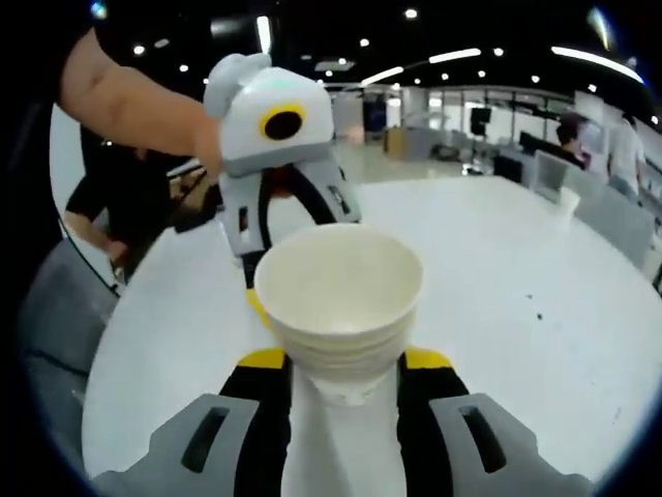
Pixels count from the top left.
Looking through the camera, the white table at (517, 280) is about 222 millimeters away.
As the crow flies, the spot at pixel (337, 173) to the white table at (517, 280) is 267 millimeters.
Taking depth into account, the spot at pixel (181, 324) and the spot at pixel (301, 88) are 261 millimeters apart.
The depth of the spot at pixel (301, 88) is 98 millimeters.
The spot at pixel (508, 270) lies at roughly 239 millimeters from the camera.
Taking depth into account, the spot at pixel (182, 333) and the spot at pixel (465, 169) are 5230 millimeters apart.
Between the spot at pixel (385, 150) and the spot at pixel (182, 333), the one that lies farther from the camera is the spot at pixel (385, 150).
